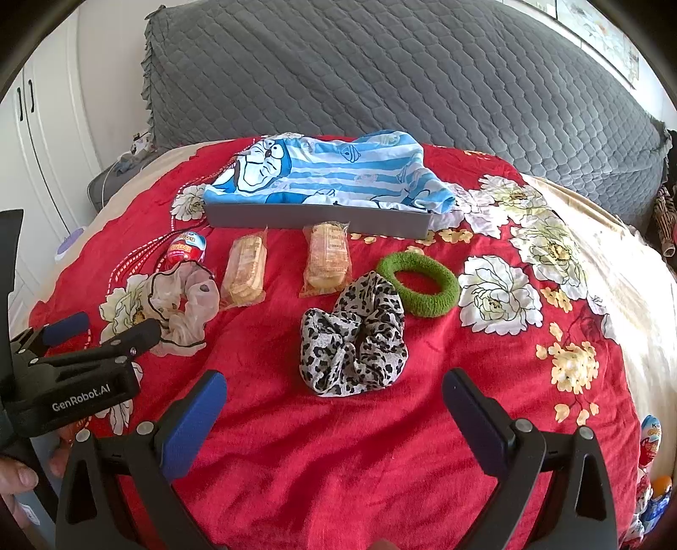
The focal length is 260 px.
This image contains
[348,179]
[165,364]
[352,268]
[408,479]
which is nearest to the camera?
[408,479]

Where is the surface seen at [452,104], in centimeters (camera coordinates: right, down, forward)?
(29.9, -50.0, 49.5)

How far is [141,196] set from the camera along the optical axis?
355mm

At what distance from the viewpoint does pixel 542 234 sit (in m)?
0.293

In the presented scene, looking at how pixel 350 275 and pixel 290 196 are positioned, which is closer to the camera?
pixel 350 275

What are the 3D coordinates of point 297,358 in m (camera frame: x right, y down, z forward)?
(-0.032, 0.051, 0.200)

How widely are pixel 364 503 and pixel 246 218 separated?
324 millimetres

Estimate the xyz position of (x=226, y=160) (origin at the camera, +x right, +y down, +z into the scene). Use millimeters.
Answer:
(-232, -280, 451)

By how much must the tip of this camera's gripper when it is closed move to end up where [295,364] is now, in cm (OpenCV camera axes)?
(-3.5, 1.8, 6.7)

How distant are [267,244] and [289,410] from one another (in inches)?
7.71

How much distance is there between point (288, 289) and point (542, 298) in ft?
0.893

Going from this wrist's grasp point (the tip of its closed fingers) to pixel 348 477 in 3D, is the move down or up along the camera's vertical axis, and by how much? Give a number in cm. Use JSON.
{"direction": "down", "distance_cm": 8.0}

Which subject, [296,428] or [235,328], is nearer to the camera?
[296,428]

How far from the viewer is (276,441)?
6.04 inches

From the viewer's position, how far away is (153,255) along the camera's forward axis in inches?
11.16

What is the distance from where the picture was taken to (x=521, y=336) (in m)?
0.191

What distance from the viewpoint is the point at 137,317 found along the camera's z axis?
0.239 meters

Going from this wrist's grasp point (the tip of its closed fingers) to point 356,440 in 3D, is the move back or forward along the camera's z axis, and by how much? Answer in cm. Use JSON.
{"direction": "forward", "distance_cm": 2.4}

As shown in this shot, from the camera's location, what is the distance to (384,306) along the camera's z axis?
19.3 cm

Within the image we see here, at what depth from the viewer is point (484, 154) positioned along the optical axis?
0.482 meters

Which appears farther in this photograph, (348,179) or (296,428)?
(348,179)

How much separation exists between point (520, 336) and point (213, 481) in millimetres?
274

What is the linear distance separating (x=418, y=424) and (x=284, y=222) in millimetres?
263

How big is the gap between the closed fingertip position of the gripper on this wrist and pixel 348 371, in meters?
0.045

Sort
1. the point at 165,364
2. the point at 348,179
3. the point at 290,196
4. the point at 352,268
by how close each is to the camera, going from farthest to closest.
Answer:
1. the point at 348,179
2. the point at 290,196
3. the point at 352,268
4. the point at 165,364

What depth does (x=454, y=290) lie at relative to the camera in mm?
210

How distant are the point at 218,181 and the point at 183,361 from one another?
0.264 m
